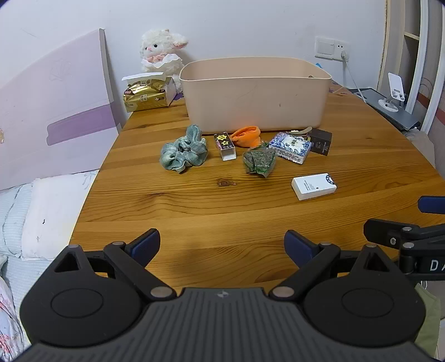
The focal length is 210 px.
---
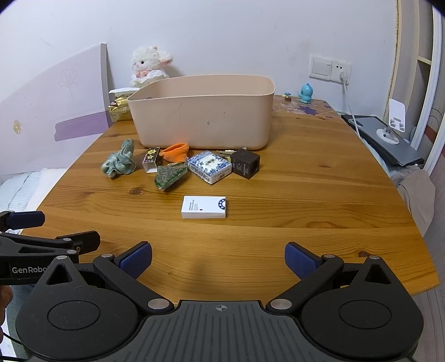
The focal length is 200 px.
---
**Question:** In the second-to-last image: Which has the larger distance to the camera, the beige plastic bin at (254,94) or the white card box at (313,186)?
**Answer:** beige plastic bin

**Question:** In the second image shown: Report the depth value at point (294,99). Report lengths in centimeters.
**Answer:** 65.9

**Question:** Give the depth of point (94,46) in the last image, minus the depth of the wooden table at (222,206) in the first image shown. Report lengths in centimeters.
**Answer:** 27.3

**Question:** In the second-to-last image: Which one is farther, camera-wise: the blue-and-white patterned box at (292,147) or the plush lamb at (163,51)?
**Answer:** plush lamb

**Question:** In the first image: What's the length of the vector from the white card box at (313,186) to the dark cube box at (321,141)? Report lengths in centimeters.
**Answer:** 10.3

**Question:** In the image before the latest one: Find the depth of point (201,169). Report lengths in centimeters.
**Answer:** 33.0

